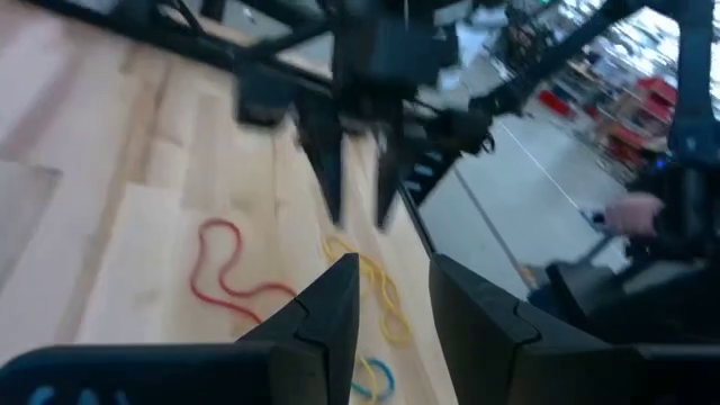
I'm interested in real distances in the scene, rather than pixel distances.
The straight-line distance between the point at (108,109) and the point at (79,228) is 16.1 centimetres.
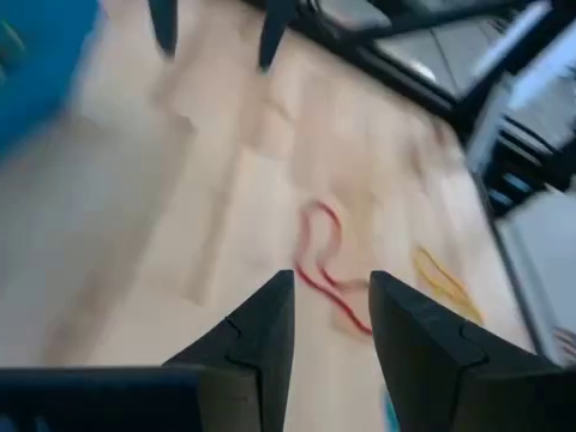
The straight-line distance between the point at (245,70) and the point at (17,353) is 33.1 centimetres.
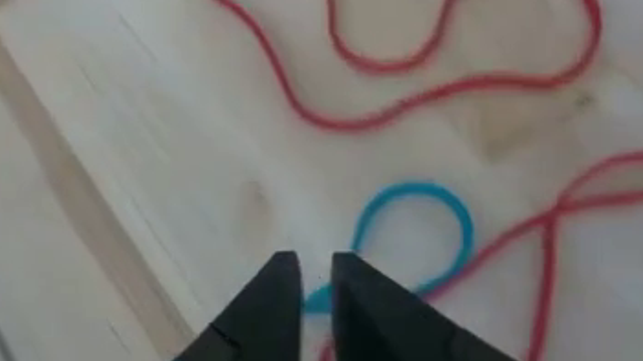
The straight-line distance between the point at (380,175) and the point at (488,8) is 5.9 centimetres.
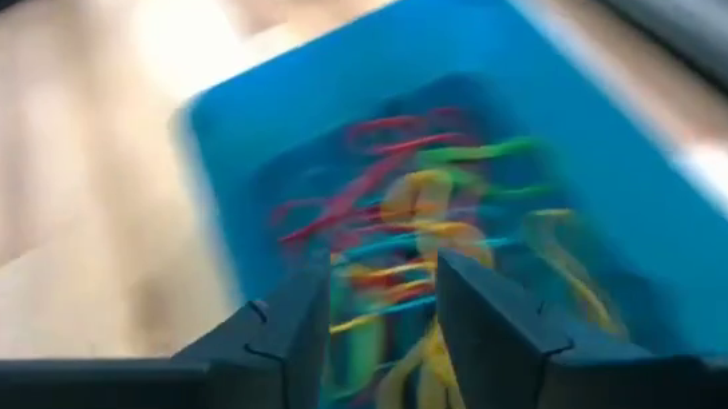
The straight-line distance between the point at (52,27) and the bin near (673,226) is 49.7 centimetres.
